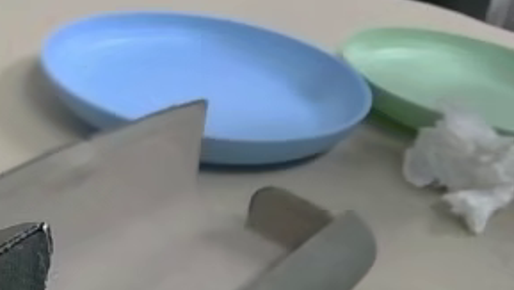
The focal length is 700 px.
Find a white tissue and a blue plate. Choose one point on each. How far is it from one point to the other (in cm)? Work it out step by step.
White tissue: pixel (461, 155), depth ≈ 35.7 cm
Blue plate: pixel (287, 100), depth ≈ 42.6 cm
Gap in the image plane ≈ 9.1 cm
Depth gap = 42.6 - 35.7 = 6.9 cm
Straight-line distance = √(gap in the image plane² + depth gap²) = √(9.1² + 6.9²) = 11.4 cm
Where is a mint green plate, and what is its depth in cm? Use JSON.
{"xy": [420, 73], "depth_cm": 52.2}
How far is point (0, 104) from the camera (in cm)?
37.3
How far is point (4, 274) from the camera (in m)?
0.083
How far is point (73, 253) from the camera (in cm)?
26.4
